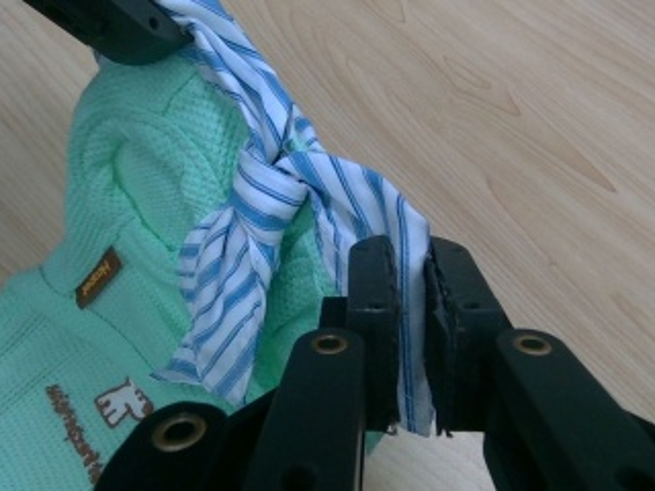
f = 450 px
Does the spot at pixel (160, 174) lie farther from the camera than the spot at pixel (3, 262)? no
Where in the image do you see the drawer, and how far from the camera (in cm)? not in the image
